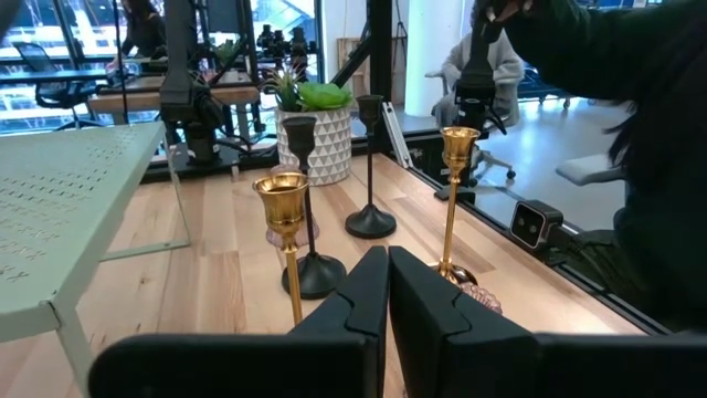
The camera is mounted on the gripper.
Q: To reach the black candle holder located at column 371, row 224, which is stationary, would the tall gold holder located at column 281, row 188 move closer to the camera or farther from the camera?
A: farther
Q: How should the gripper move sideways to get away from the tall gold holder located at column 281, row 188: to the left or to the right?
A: right
